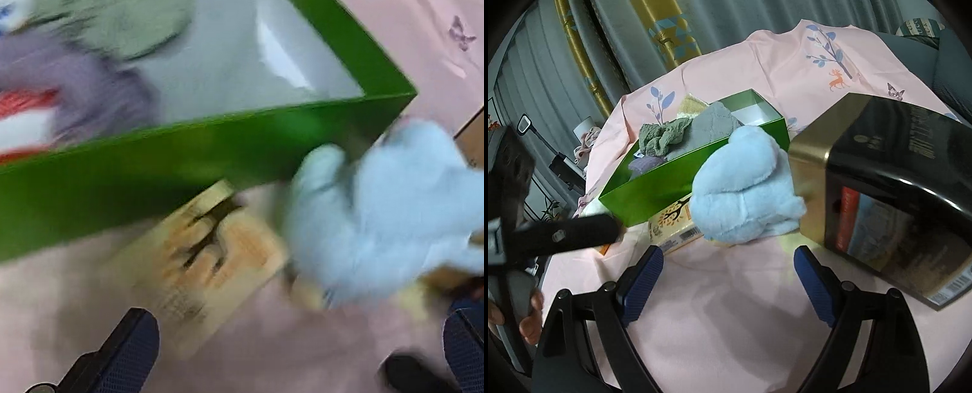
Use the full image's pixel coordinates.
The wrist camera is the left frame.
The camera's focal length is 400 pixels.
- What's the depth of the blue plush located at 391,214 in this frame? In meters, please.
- About 0.149 meters from the camera.
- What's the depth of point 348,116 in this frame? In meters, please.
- About 0.197 meters from the camera.
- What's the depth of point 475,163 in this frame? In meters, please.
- About 0.216 meters from the camera.
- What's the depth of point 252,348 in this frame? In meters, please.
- About 0.174 meters from the camera.
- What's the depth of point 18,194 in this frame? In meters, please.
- About 0.124 meters from the camera.
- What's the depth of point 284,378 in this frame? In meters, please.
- About 0.170 meters from the camera.
